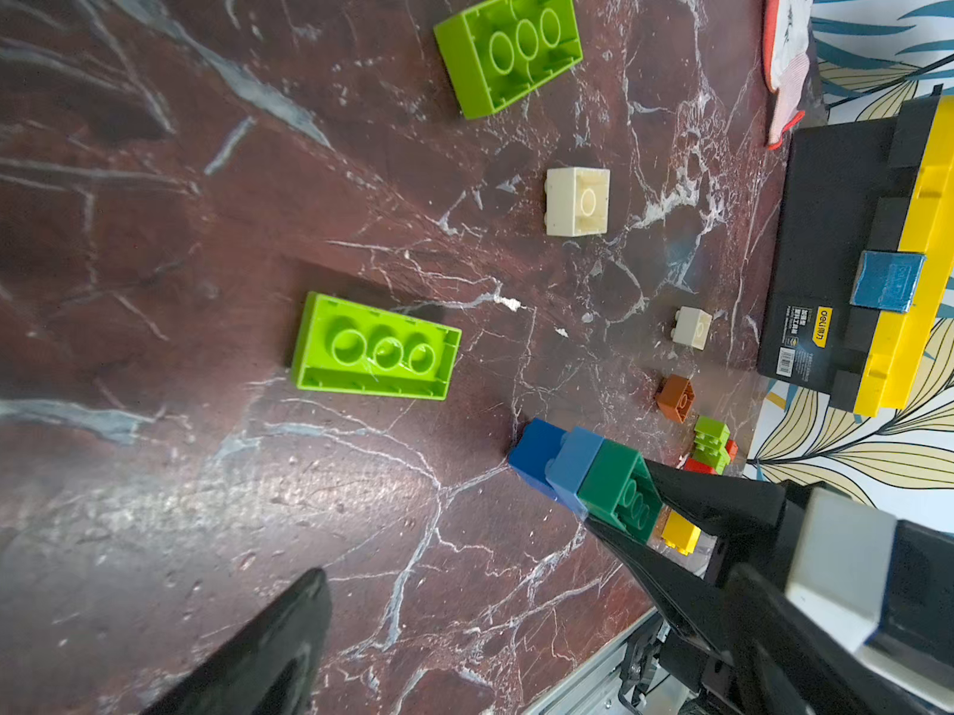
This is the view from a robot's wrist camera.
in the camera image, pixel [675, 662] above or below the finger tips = below
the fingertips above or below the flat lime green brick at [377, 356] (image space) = below
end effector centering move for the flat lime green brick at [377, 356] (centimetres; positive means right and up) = (-6, 1)
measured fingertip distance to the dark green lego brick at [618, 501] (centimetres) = 11
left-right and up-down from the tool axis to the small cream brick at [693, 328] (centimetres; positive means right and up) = (15, -6)
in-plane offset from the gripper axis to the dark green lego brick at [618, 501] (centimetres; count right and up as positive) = (4, -6)
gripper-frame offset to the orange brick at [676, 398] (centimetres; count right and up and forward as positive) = (14, -11, 25)
